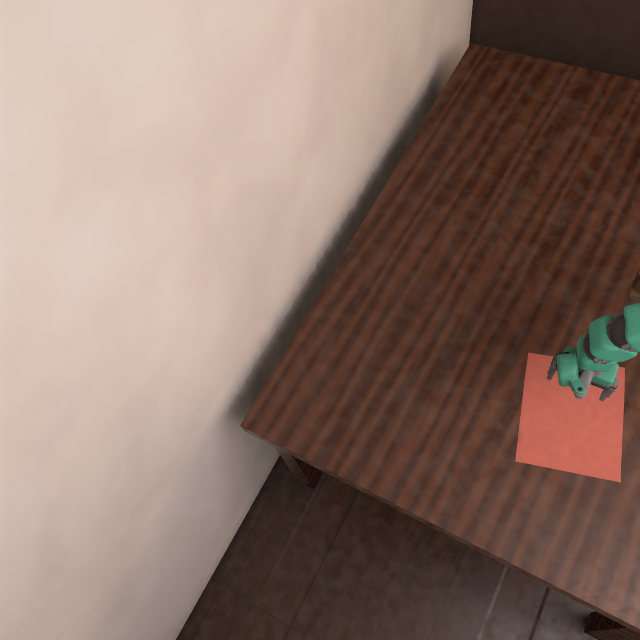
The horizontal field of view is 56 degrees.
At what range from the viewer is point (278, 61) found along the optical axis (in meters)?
1.325

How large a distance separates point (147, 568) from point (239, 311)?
0.762 meters

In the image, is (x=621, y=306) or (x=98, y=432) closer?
(x=98, y=432)

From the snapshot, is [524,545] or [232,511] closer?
[524,545]

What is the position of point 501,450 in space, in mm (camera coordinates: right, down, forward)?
(447, 321, 1496)

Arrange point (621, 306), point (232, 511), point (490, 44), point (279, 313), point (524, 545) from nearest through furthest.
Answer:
point (524, 545)
point (621, 306)
point (279, 313)
point (232, 511)
point (490, 44)

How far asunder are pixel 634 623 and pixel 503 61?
1.766 meters

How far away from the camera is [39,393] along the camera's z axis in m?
1.050

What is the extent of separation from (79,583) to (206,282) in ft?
2.462

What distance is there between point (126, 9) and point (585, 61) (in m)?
2.021

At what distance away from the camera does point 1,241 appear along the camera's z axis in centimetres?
86.8

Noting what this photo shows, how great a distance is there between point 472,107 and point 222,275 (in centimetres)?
113.5

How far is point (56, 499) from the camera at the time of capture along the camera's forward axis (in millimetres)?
1203

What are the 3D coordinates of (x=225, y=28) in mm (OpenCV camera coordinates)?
(-176, -542, 1129)

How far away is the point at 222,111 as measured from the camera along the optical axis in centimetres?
121.4

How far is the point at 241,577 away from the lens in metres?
2.142

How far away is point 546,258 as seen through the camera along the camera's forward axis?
173.4 centimetres

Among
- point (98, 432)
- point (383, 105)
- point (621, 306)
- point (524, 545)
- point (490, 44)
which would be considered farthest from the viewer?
point (490, 44)

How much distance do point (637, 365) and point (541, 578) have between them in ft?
1.943

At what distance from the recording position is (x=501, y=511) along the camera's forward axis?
1.429 m

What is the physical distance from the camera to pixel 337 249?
206.6 cm

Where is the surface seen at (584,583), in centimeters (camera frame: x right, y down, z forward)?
(58.1, 57.9, 133.5)
